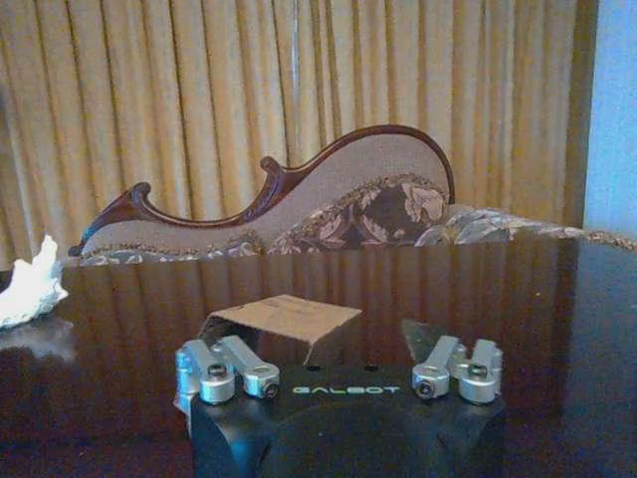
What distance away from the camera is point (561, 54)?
7.154ft

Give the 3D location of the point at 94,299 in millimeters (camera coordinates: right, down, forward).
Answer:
(-227, 59, 397)

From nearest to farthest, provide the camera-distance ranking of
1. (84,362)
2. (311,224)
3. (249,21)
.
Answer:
(84,362)
(311,224)
(249,21)

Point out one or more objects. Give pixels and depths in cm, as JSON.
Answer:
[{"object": "folded brown cardboard scrap", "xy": [284, 319], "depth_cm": 31.3}]

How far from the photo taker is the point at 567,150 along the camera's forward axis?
7.422 ft

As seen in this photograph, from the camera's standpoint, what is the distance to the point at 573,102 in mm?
2216

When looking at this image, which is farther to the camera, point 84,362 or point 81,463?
point 84,362

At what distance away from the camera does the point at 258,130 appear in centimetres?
215.0

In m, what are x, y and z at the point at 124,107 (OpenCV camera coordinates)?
(-1.034, -0.732, 2.103)

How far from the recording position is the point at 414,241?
1425mm

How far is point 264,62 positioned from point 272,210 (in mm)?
911

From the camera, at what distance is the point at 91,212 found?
2217 millimetres

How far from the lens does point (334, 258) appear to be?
49.9 cm

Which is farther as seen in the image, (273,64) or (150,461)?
(273,64)

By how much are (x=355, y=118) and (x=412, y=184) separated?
898mm

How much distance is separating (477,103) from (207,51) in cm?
152.3

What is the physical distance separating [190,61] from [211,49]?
129mm

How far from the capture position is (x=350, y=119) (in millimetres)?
2197
